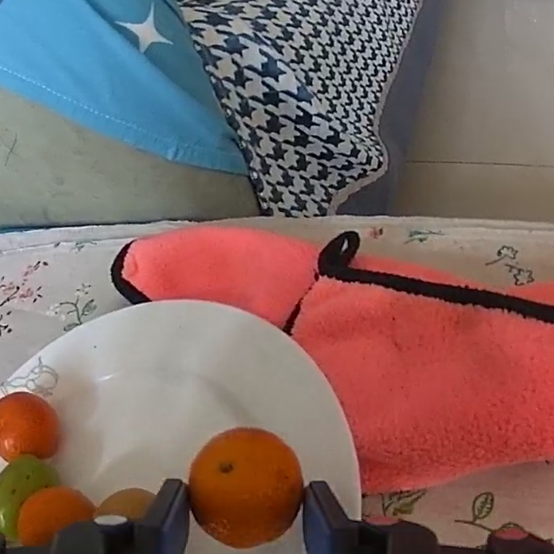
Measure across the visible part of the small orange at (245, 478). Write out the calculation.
Physical size ~ 2.9 cm
Edge pixels: (245, 428), (245, 548)
Size in the image = 548 - 428 = 120 px
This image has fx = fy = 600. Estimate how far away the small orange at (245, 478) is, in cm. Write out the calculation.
Distance = focal length * physical size / size in the image = 600 * 2.9 / 120 = 14.5 cm
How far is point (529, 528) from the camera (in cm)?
17.3
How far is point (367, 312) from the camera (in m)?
0.205
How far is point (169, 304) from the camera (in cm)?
26.0
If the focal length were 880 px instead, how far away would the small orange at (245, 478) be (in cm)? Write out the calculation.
Distance = focal length * physical size / size in the image = 880 * 2.9 / 120 = 21.3 cm
